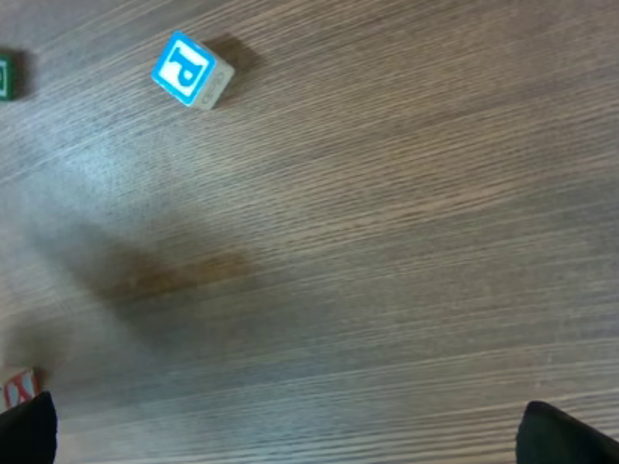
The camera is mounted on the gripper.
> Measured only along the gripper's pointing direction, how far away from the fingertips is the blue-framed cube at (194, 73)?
204 millimetres.
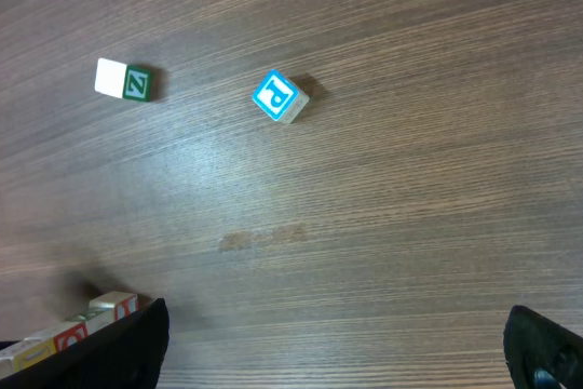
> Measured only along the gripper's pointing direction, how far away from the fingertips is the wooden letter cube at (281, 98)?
207 millimetres.
